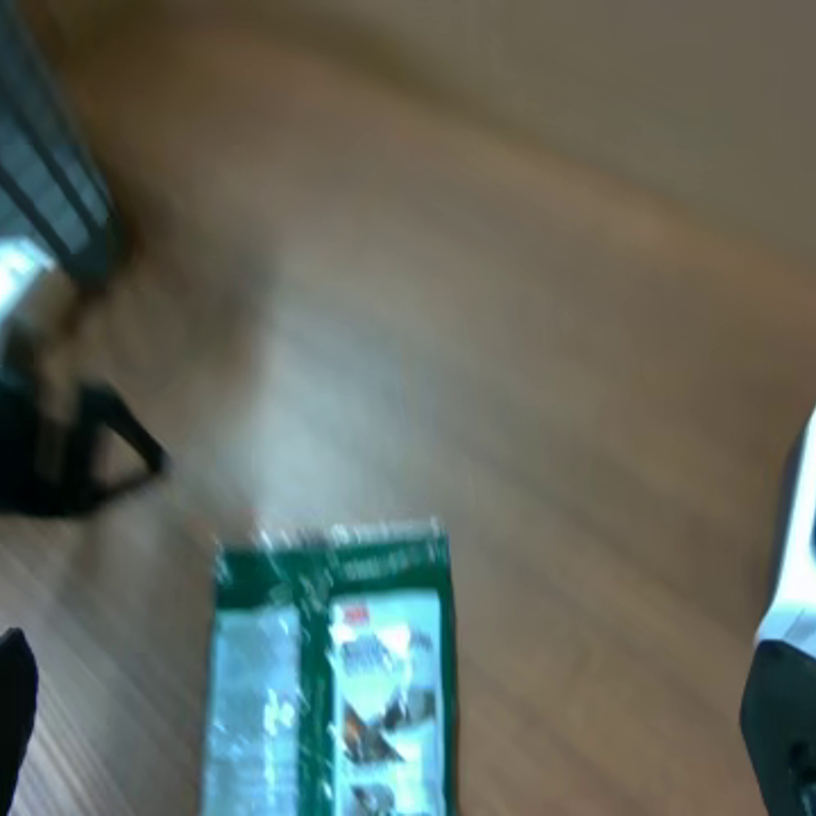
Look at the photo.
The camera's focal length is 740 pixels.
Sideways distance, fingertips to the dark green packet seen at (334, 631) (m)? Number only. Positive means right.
-0.033
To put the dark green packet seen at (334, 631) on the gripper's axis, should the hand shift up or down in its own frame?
down
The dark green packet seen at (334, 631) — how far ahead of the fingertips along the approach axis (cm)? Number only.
25.4
